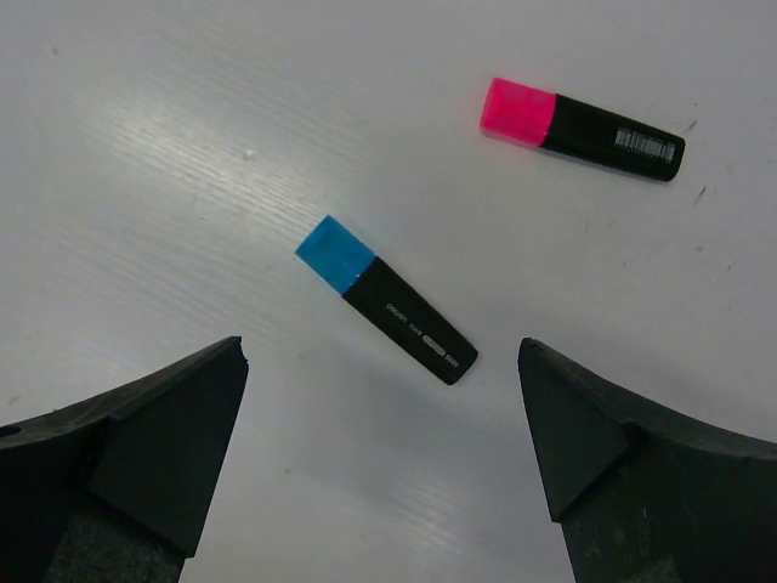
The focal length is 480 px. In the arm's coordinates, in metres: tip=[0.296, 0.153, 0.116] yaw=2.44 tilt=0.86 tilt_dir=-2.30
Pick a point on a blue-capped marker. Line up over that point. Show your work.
Blue-capped marker: at (389, 303)
Where the gripper would land: (382, 324)
Offset right in the picture ≈ 0.003 m
Offset up in the picture ≈ 0.010 m
Picture right, in the arm's axes = (cos(yaw), sin(yaw)) = (cos(2.44), sin(2.44)) = (-0.764, 0.645)
Picture up, in the arm's axes = (-sin(yaw), cos(yaw)) = (-0.645, -0.764)
Move = offset right · picture right + offset up · picture up = 0.003 · (-0.764, 0.645) + 0.010 · (-0.645, -0.764) = (-0.009, -0.006) m
New position = tip + move = (0.296, 0.153) + (-0.009, -0.006) = (0.287, 0.147) m
Length of the move = √((-0.009)² + (-0.006)²) = 0.011 m
Lined up already (within 0.02 m)? 0.011 < 0.02, so yes
